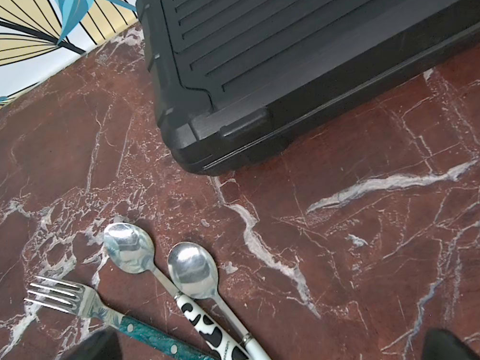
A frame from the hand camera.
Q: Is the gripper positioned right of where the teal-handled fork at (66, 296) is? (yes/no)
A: yes
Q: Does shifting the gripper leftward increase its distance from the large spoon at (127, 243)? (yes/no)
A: no
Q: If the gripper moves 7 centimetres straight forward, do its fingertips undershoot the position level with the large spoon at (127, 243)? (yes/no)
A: yes
